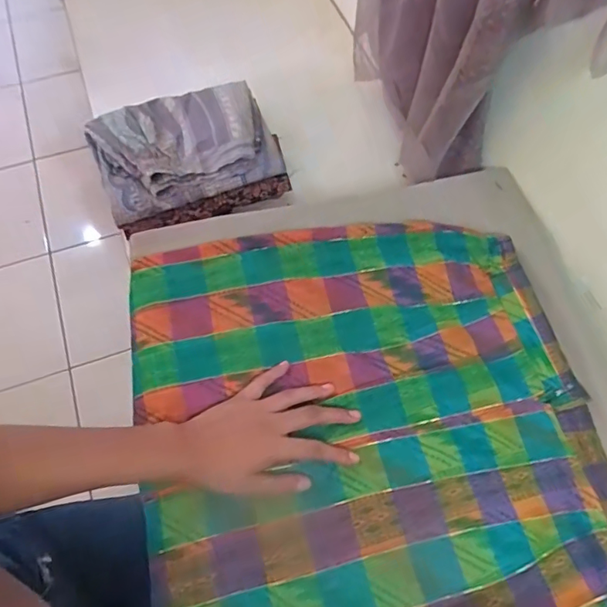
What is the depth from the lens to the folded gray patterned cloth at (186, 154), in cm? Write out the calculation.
Edges: (99, 173), (265, 119)
Physical size across the line of sight ≈ 24.3 cm
Size in the image = √((265 - 99)² + (173 - 119)²) = 175 px
Focal length ≈ 510 px
Depth = focal length × physical size / size in the image = 510 × 24.3 / 175 = 70.8 cm
